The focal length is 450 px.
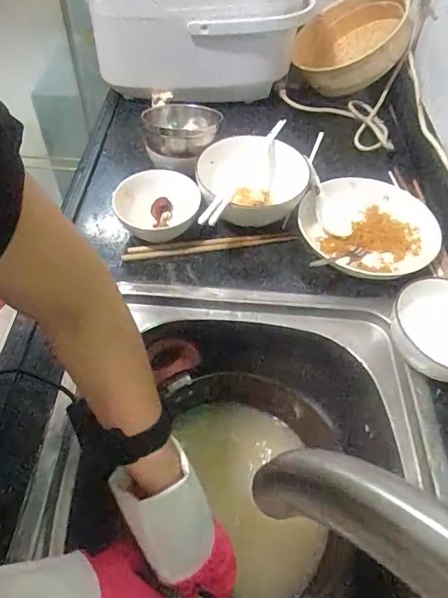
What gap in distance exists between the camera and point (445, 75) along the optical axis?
33.44 inches

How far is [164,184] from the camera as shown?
0.574 meters

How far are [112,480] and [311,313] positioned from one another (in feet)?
0.934

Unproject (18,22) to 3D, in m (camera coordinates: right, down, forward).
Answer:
(-0.601, -0.808, 1.194)

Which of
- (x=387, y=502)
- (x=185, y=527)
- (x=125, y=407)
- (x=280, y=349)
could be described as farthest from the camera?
(x=280, y=349)

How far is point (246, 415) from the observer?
576 mm

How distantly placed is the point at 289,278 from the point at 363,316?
9.5cm

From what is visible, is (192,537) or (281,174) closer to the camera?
(192,537)

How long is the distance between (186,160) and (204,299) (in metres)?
0.200

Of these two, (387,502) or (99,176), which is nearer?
(387,502)

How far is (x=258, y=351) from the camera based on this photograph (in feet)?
1.831

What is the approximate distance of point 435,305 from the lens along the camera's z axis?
0.514 meters

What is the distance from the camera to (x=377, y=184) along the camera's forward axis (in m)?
0.625

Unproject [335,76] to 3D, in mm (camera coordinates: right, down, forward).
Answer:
(188, -376, 741)

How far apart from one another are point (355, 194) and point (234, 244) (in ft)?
0.614

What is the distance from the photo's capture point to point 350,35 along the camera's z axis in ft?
2.740

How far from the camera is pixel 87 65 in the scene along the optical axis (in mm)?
1191

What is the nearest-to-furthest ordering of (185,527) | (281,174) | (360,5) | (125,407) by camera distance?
(125,407), (185,527), (281,174), (360,5)

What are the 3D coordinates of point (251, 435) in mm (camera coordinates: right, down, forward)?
(31, 165, 575)

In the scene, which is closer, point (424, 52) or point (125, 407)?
point (125, 407)

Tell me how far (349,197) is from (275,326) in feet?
0.722

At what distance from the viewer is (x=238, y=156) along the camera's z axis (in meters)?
0.618

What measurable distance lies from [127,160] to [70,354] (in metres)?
0.438
